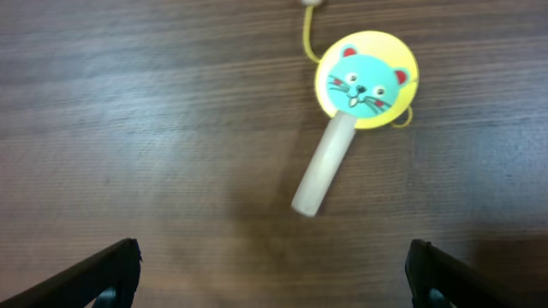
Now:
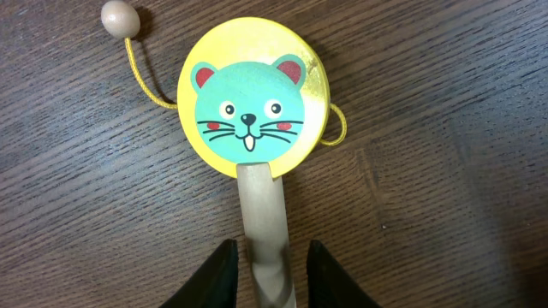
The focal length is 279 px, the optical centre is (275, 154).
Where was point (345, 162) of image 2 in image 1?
[401, 135]
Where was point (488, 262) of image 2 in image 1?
[464, 228]
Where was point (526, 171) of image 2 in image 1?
[505, 178]
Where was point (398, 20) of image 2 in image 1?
[462, 60]
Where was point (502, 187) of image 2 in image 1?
[488, 183]
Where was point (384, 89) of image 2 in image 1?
[439, 98]
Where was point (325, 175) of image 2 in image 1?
[386, 140]
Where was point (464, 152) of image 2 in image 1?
[473, 154]
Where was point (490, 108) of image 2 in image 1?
[497, 132]
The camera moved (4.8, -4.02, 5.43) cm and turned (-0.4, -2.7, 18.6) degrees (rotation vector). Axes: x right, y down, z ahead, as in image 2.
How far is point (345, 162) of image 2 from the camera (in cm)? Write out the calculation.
Match in image 1: (401, 135)
Lens distortion: small
Without the rotation = (401, 135) rotated by (0.4, 2.7, -18.6) degrees = (404, 90)
Shift in y = 90 - 162 = -72 px
Pixels from centre = 90 - 154 = -64 px
Depth = (focal length * move down - pixels from centre * move ahead) / shift = (279 * (-4.02) - (-64) * 5.43) / (-72) = (-1121.58 - (-347.52)) / (-72) = -774.06 / (-72) = 10.8 cm
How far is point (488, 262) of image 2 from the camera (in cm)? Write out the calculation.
Match in image 1: (464, 228)
Lens distortion: small
Without the rotation = (464, 228) rotated by (0.4, 2.7, -18.6) degrees = (498, 160)
Shift in y = 160 - 262 = -102 px
Pixels from centre = 160 - 154 = 6 px
Depth = (focal length * move down - pixels from centre * move ahead) / shift = (279 * (-4.02) - 6 * 5.43) / (-102) = (-1121.58 - 32.58) / (-102) = -1154.16 / (-102) = 11.3 cm
